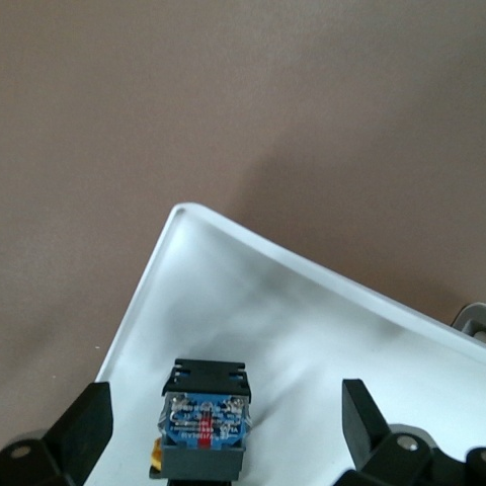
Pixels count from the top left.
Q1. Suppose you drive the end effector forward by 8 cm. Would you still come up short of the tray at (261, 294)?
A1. No.

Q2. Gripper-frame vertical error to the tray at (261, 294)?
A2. 2.9 cm up.

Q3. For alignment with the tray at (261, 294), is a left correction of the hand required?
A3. No.

